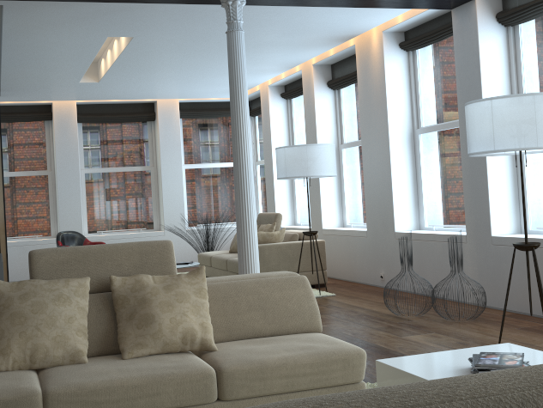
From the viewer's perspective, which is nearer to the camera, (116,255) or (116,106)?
(116,255)

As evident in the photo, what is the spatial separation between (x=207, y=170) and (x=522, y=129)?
947 centimetres

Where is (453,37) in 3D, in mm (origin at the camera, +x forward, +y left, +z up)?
(7559, -1786, 1640)

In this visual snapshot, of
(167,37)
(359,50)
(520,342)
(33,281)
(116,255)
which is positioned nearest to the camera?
(33,281)

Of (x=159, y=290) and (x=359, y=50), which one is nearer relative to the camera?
(x=159, y=290)

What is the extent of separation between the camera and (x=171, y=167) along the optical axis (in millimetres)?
13492

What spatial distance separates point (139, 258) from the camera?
13.6ft

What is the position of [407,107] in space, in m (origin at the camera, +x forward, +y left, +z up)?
(8.96, -1.58, 1.12)

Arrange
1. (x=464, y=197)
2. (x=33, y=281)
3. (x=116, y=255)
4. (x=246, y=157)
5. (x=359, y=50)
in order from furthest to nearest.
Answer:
(x=359, y=50) → (x=464, y=197) → (x=246, y=157) → (x=116, y=255) → (x=33, y=281)

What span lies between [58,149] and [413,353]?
8.93 m

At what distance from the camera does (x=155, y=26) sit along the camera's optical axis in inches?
307

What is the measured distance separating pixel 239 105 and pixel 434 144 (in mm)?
2968

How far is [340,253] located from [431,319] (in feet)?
11.5

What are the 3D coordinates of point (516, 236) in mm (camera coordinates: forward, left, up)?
(6932, -2182, -288)

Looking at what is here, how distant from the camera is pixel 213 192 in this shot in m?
14.1

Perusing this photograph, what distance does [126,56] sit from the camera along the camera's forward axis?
9249mm

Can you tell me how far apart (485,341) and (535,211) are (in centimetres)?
187

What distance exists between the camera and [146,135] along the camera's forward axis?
13717 millimetres

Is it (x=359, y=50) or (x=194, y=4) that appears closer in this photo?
(x=194, y=4)

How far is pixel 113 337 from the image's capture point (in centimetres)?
390

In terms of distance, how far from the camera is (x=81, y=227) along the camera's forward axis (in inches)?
509

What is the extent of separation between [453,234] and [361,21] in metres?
2.47

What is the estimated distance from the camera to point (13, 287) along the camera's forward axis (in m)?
3.79
